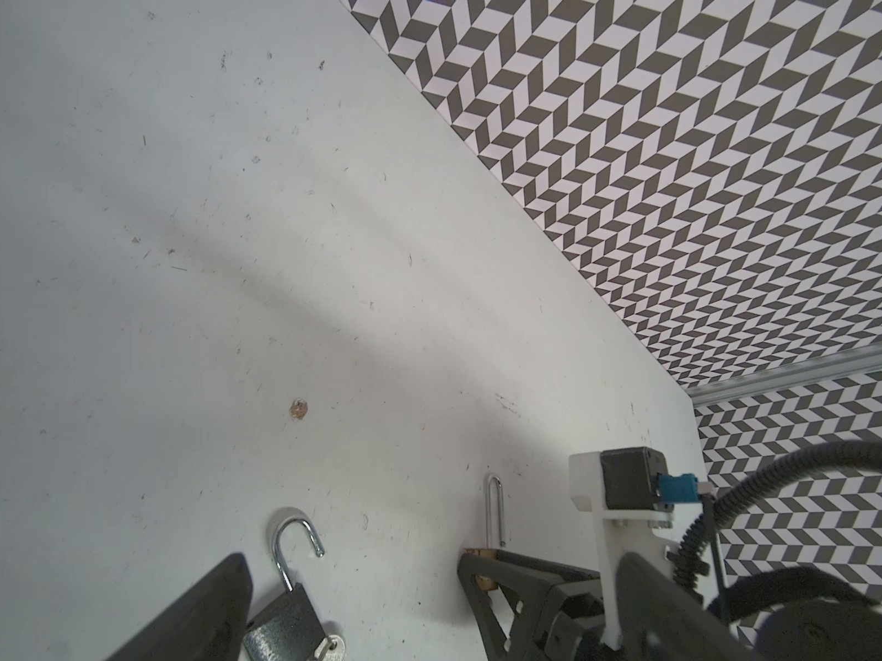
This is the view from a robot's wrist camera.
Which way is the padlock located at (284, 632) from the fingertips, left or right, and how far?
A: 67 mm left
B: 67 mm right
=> A
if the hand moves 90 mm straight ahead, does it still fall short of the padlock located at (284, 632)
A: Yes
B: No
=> B
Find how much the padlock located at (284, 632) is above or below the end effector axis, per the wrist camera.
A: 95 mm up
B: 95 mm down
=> B
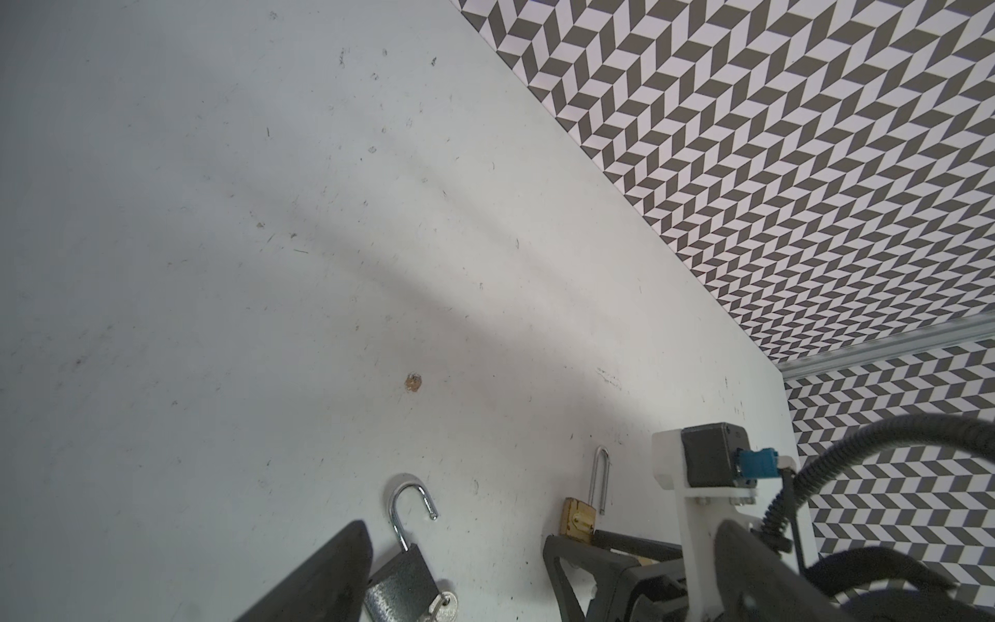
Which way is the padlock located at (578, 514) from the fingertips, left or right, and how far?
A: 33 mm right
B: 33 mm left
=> A
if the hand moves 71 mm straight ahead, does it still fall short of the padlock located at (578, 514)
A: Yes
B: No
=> A
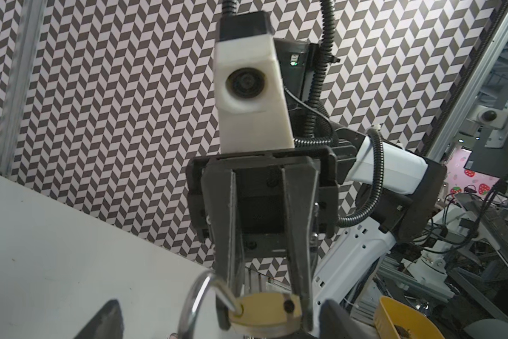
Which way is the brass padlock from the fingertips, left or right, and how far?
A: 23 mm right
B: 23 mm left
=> A
